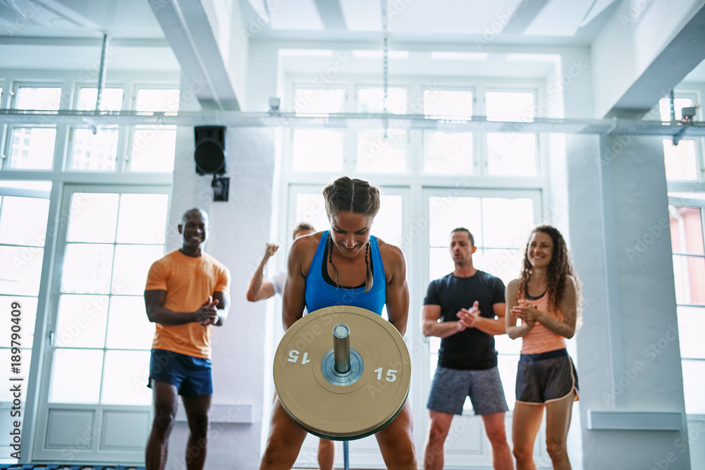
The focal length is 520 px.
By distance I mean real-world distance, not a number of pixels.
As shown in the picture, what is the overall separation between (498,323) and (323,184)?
79.3 inches

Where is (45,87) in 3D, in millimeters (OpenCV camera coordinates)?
(-2833, -1359, 4777)

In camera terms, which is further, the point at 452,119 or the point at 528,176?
the point at 528,176

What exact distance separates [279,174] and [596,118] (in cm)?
267

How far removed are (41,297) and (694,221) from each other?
556 centimetres

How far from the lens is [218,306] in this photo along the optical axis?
10.8ft

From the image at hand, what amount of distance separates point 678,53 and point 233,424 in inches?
157

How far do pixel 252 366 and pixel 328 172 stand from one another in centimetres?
175

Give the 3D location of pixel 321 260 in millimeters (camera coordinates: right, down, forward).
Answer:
(-118, 95, 1943)

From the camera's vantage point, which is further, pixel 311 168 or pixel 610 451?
pixel 311 168

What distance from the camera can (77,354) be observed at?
4.21 metres

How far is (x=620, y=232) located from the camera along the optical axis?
415 centimetres

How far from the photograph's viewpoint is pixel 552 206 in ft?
14.7

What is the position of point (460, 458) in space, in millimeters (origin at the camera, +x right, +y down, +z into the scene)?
(852, 1772, 4105)

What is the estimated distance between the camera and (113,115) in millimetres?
3754

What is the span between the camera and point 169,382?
2.93m

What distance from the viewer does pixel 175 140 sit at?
4.50m

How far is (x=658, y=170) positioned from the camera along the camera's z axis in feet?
14.0

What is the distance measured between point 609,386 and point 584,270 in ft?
2.92

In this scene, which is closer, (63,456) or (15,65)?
(63,456)

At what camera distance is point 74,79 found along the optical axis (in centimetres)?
475
